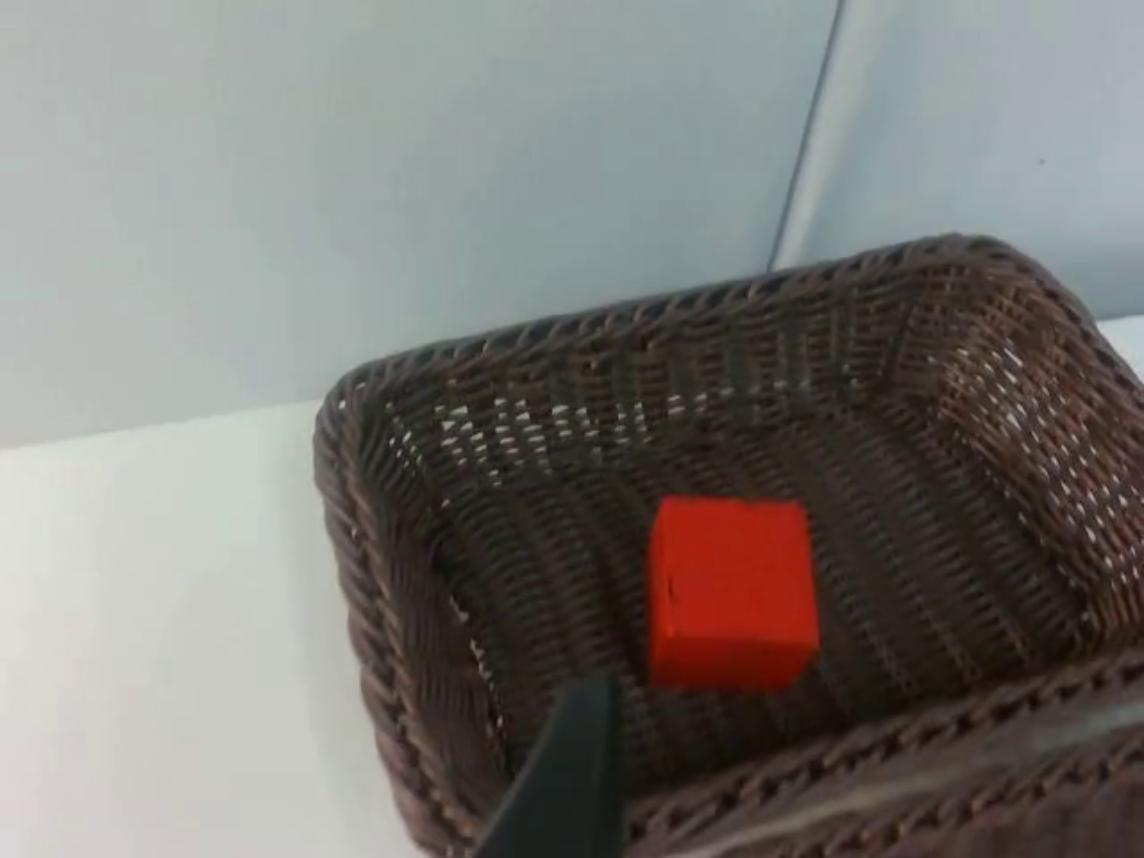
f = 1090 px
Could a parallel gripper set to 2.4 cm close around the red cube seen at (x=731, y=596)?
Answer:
no
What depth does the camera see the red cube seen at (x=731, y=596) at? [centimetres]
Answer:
34.6 cm
